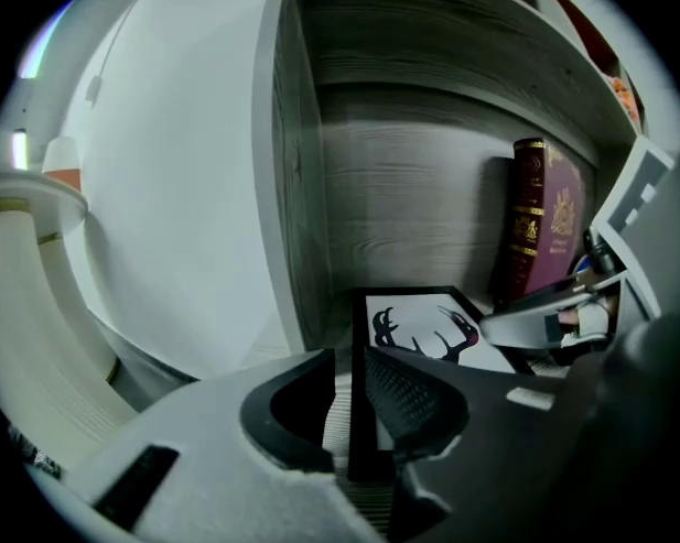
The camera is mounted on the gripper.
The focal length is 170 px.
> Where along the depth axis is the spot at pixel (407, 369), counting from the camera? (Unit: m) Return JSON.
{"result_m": 0.068}
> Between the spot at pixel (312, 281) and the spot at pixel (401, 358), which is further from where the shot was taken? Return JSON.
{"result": "spot at pixel (312, 281)"}
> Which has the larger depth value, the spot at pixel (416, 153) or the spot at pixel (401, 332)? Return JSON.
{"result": "spot at pixel (416, 153)"}
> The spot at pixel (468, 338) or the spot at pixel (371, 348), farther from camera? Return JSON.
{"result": "spot at pixel (468, 338)"}
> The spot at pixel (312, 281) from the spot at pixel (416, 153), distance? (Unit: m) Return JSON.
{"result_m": 0.187}
